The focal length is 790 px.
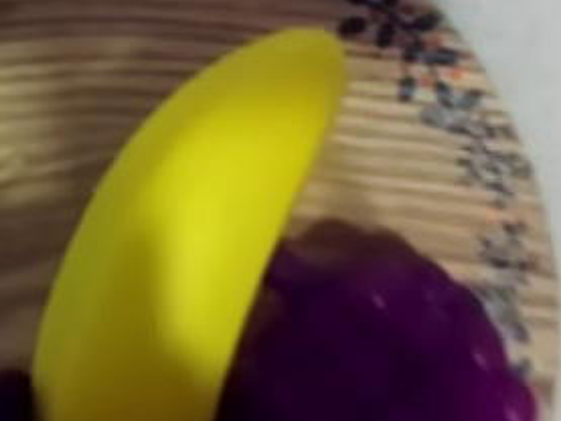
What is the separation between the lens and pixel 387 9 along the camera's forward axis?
0.694ft

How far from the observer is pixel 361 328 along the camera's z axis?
7.23 inches

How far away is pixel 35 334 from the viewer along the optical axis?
0.21 metres

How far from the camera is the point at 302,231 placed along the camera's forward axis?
0.720ft

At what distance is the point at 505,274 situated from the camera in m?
0.22

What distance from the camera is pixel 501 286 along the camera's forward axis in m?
0.22

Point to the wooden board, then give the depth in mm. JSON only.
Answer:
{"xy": [15, 49], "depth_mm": 207}

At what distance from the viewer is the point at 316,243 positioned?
21.9 cm

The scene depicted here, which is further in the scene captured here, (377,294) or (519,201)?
(519,201)

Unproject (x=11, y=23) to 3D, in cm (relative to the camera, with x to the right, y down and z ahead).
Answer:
(-7.3, -5.3, 20.5)

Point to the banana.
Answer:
(179, 254)

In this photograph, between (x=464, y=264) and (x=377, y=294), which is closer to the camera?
(x=377, y=294)

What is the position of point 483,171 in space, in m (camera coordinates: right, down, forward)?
(0.057, -0.011, 0.218)

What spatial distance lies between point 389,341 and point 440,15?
0.302ft

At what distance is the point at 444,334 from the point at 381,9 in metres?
0.09

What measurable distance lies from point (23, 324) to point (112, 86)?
0.238ft

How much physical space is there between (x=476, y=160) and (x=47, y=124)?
120 millimetres

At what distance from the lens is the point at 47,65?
20.9 centimetres
